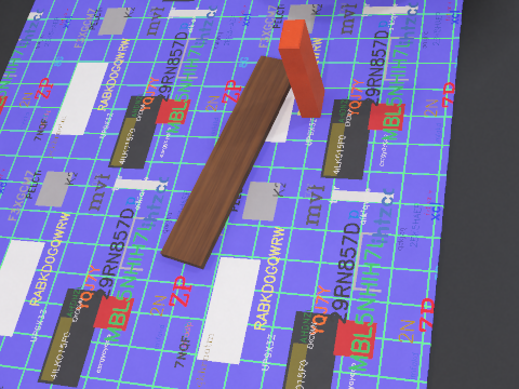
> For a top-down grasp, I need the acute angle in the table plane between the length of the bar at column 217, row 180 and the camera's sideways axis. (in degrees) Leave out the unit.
66
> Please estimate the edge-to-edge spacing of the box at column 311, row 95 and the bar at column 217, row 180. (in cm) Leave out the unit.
1.2
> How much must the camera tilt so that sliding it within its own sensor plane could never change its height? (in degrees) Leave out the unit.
33
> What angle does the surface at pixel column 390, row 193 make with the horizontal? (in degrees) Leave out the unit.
0
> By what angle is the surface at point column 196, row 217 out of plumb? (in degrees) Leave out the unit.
90
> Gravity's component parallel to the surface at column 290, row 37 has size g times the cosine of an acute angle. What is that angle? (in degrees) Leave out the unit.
90
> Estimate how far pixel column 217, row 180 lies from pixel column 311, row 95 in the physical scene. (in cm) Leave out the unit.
8.4
